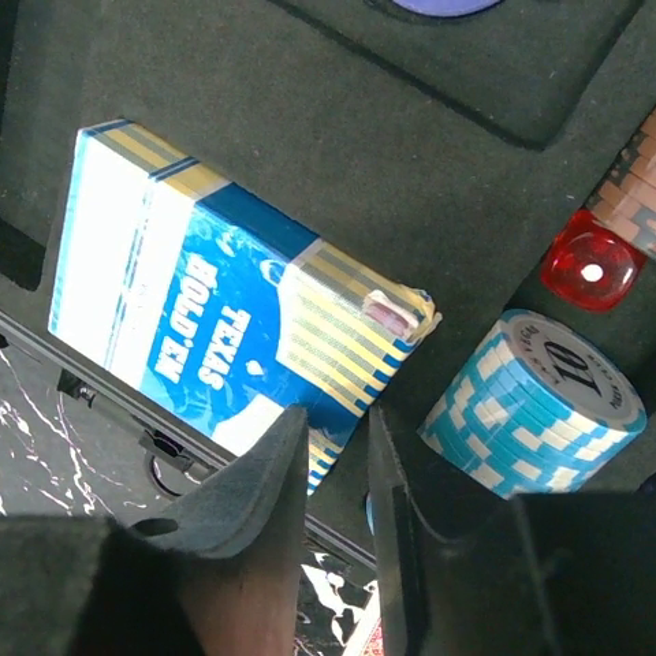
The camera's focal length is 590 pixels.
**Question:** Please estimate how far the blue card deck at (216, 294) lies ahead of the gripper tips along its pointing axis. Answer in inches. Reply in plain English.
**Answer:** Looks like 0.7 in.

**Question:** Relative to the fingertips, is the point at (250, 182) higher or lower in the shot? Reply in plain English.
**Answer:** In the shot, the point at (250, 182) appears higher than the fingertips.

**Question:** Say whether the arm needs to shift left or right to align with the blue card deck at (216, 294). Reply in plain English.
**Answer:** My answer: left.

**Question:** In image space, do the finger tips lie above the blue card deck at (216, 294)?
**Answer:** No.

